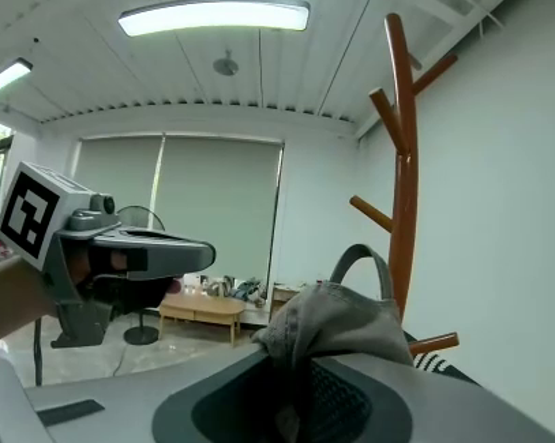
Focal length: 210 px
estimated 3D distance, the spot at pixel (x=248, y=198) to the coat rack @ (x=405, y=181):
2.54 m
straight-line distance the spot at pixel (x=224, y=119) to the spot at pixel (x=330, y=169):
1.54 m
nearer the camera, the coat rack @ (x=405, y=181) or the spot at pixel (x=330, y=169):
The coat rack @ (x=405, y=181)
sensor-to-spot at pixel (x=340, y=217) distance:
2.61 m
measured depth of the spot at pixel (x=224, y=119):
2.56 m
